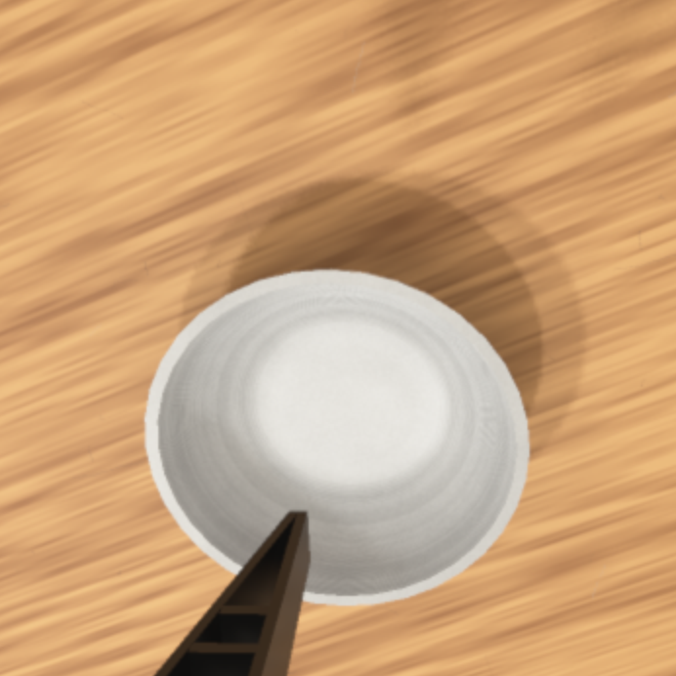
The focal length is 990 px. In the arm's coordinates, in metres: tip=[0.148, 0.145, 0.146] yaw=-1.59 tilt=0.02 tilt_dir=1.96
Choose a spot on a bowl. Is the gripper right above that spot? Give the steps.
Bowl: at (338, 432)
Spot straight below the gripper: (507, 313)
Offset right in the picture ≈ -0.042 m
Offset up in the picture ≈ -0.033 m
Picture right, in the arm's axes = (cos(yaw), sin(yaw)) = (cos(-1.59), sin(-1.59)) = (-0.019, -1.000)
Picture up, in the arm's axes = (-sin(yaw), cos(yaw)) = (1.000, -0.019)
Move = offset right × picture right + offset up × picture up = -0.042 × (-0.019, -1.000) + (-0.033) × (1.000, -0.019) = (-0.032, 0.043) m
New position = tip + move = (0.148, 0.145) + (-0.032, 0.043) = (0.116, 0.188) m
Distance to move = √((-0.032)² + 0.043²) = 0.054 m
Lined up (within 0.02 m)? 0.054 ≥ 0.02, so no
